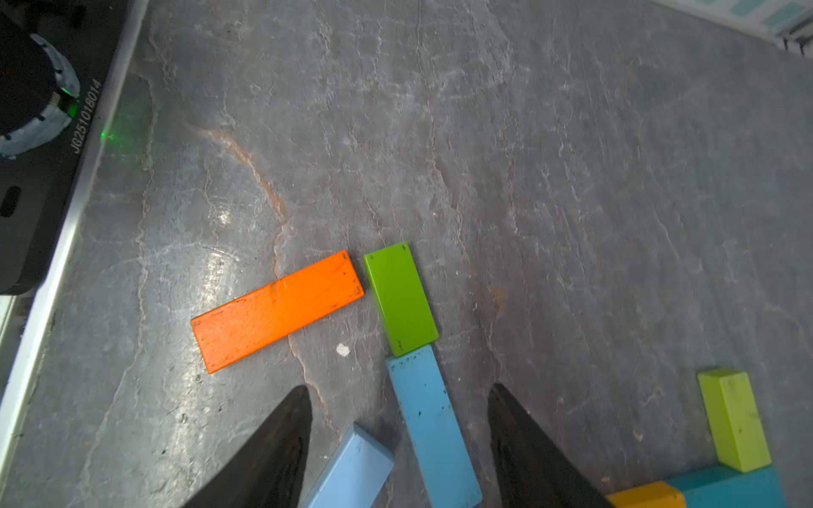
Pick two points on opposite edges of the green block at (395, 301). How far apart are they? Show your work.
Real size: about 3.0 cm
Endpoints: (379, 307), (424, 291)
Size in pixels = sqrt((424 - 379)^2 + (307 - 291)^2) = 48 px
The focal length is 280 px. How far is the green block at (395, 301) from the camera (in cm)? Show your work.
Distance from the camera = focal length * real size / size in pixels = 280 * 3.0 / 48 = 17.5 cm
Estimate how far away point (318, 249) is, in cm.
18.4
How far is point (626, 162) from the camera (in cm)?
25.3
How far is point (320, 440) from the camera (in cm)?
16.5
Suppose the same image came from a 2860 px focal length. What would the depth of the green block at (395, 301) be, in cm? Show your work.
Distance from the camera = focal length * real size / size in pixels = 2860 * 3.0 / 48 = 178.8 cm
